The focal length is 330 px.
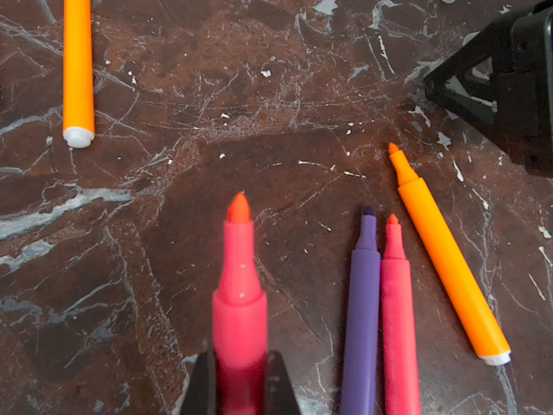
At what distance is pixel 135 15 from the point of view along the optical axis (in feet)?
0.663

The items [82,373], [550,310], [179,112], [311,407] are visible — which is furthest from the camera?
[550,310]

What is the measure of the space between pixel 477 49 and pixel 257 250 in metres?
0.151

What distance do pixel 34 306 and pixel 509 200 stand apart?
0.284m

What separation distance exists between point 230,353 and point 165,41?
0.191m

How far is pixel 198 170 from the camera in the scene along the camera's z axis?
0.610ft

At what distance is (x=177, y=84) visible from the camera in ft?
0.644

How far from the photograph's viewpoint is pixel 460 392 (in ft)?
0.624

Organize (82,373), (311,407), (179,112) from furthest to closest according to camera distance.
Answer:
(179,112)
(311,407)
(82,373)

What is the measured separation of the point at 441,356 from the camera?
0.633 feet

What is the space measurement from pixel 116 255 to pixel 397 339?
149mm

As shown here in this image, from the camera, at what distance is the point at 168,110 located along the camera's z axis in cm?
19.1

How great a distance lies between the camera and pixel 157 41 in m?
0.201

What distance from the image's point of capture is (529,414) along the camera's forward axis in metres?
0.196

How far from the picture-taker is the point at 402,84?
0.237 meters

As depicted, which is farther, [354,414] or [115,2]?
[115,2]

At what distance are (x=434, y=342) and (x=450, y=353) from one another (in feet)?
0.033

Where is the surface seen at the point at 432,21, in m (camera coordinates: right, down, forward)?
(0.120, -0.137, 0.261)

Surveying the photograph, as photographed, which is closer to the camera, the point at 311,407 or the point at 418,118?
the point at 311,407

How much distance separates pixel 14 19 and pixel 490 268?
326 millimetres

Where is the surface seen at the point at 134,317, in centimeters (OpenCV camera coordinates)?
(-7.1, 5.1, 15.9)

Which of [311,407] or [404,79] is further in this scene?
[404,79]

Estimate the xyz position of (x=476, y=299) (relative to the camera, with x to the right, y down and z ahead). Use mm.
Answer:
(106, 45, 191)
